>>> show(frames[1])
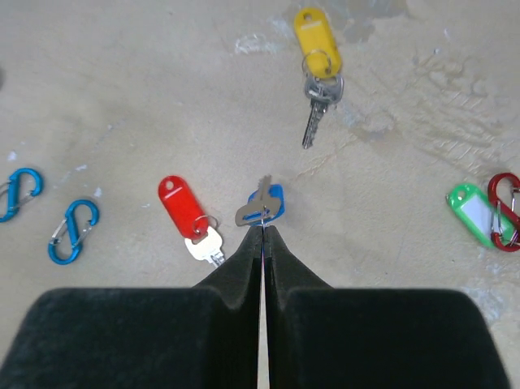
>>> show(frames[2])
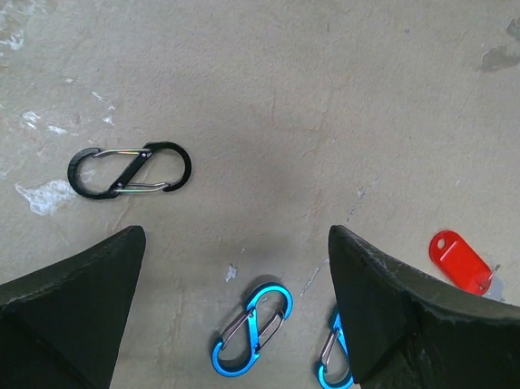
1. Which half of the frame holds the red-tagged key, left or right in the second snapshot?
right
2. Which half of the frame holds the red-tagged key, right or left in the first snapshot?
left
